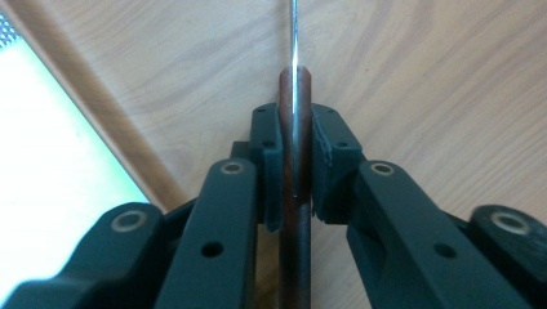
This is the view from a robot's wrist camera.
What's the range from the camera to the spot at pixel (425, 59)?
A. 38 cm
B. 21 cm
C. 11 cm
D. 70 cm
C. 11 cm
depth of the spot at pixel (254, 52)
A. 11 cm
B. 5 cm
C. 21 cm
A. 11 cm
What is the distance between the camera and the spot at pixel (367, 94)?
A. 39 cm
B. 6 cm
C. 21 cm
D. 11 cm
D. 11 cm
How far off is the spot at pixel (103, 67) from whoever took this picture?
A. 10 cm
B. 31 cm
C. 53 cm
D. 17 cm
A. 10 cm
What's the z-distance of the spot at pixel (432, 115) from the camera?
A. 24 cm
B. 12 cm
B. 12 cm
